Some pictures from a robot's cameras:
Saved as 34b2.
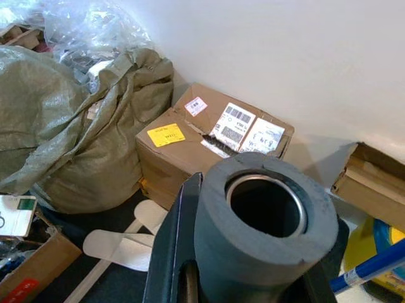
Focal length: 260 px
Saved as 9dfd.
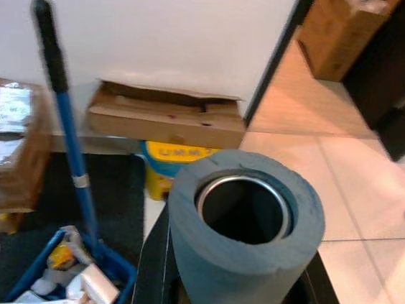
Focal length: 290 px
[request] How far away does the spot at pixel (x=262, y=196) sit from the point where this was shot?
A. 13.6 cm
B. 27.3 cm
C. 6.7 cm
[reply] C
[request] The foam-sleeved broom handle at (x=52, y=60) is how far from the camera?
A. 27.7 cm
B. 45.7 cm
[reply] A
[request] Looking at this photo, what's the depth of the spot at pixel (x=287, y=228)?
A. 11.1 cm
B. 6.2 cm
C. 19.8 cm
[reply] B
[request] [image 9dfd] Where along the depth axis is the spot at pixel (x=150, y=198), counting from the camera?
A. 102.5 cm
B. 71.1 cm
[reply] A
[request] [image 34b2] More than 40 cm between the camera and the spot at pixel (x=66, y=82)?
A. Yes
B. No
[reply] A
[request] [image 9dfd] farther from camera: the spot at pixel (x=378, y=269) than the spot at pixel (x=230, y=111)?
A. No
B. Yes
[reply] B
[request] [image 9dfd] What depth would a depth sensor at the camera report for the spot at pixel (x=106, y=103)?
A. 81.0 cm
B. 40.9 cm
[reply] A
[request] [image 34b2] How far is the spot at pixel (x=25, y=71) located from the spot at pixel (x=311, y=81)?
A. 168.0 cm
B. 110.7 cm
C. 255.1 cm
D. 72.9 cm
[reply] D
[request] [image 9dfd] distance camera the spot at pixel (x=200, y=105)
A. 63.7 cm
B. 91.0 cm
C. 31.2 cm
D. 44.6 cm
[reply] B
